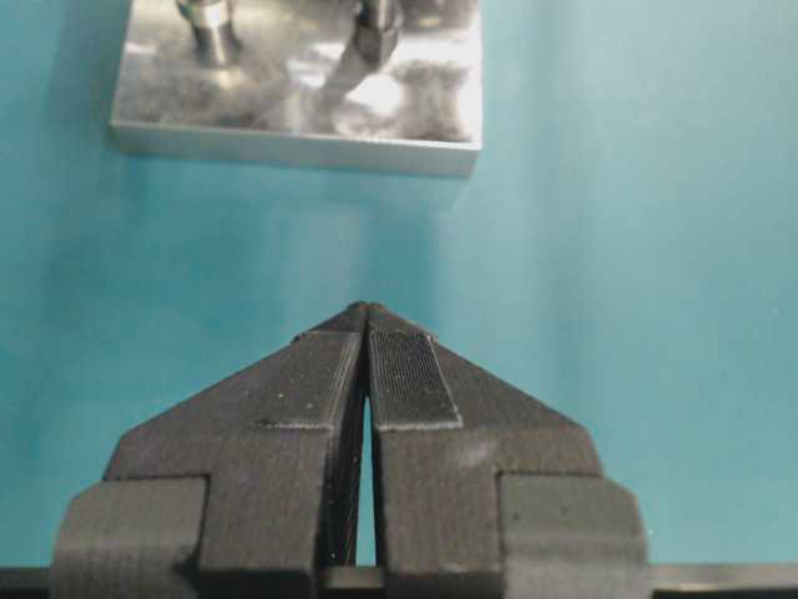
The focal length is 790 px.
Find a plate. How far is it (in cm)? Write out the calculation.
Position in the image: (299, 119)
Edges: (117, 87), (481, 87)
Apparent size = 481 - 117 = 364 px
Actual size ≈ 14.9 cm
Depth = focal length × actual size / apparent size = 790 × 14.9 / 364 = 32.3 cm
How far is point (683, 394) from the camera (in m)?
0.306
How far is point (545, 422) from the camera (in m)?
0.087
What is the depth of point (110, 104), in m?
0.339
